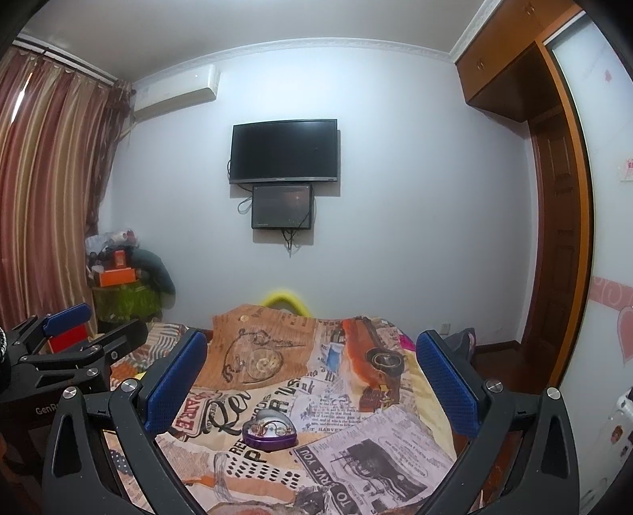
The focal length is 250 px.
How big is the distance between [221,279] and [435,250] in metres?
1.545

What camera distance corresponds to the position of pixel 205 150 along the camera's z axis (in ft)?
5.249

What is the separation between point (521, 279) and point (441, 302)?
845mm

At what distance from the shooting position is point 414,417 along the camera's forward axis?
0.430 metres

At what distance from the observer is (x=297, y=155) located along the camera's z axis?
150.6 centimetres

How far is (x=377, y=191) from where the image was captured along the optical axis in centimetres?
157.6

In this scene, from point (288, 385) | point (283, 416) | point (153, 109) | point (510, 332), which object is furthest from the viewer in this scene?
point (510, 332)

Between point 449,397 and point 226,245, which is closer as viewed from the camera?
point 449,397

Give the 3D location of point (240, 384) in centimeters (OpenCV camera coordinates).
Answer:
(-23.6, 39.5, 67.6)

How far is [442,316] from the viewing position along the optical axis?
165.3 centimetres

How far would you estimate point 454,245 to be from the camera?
62.35 inches

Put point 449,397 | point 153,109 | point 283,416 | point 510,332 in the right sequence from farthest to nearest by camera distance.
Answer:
1. point 510,332
2. point 153,109
3. point 283,416
4. point 449,397

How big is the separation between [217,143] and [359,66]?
4.066 ft

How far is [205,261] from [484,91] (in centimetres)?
243.1

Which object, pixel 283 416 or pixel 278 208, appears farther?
pixel 278 208

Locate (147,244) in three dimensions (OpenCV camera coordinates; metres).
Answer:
(-1.385, -0.117, 1.692)

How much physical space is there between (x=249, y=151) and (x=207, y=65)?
107.2cm

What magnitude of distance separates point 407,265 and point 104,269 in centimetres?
211.5

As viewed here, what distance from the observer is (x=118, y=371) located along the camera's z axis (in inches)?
26.22

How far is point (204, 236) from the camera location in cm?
167.0

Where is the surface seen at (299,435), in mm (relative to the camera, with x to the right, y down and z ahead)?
(-31, 349, 397)

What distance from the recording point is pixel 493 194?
1513 millimetres

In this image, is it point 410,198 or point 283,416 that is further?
point 410,198
